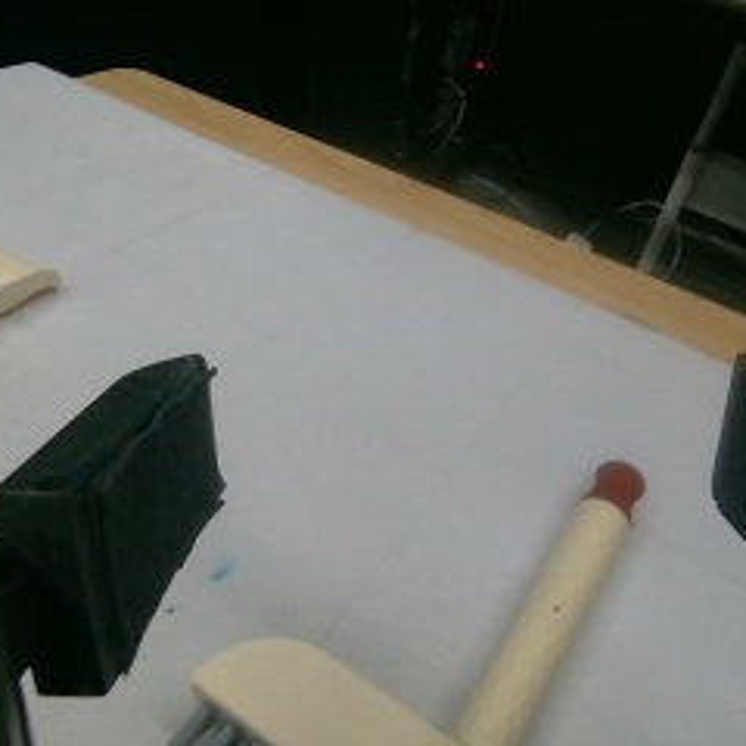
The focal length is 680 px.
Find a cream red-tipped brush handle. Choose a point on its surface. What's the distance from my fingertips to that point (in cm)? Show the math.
Where the fingertips would meet: pixel (465, 412), depth ≈ 11.2 cm
Cream red-tipped brush handle: pixel (483, 710), depth ≈ 20.5 cm
Ahead = object depth − fingertip depth = 20.5 − 11.2 = 9.3 cm
Right of the fingertips ≈ 1.3 cm
Down from the fingertips ≈ 9.6 cm
Straight-line distance = √(ahead² + right² + down²) = √(9.3² + 1.3² + 9.6²) = 13.4 cm
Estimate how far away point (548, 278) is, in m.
0.468
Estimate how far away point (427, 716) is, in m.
0.221
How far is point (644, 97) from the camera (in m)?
1.577
